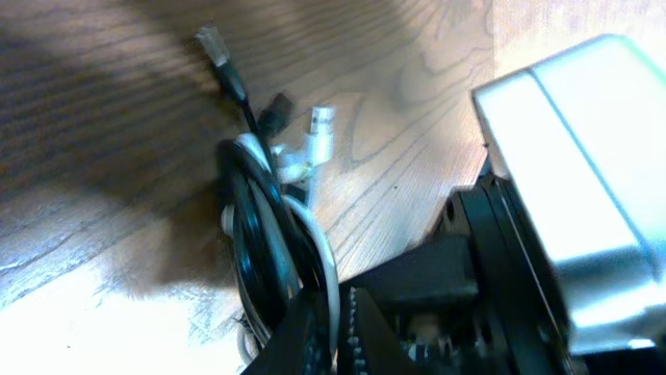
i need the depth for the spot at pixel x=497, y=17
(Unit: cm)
approx. 63.9 centimetres
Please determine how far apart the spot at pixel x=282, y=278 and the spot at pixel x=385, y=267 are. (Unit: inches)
approx. 1.3 inches
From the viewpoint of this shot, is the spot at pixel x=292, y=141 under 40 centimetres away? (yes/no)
yes
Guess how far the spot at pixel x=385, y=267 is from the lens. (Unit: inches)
approx. 4.3 inches
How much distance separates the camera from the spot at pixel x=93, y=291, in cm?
approx. 11.1 centimetres
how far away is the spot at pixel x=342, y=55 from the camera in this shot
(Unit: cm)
approx. 22.6 centimetres
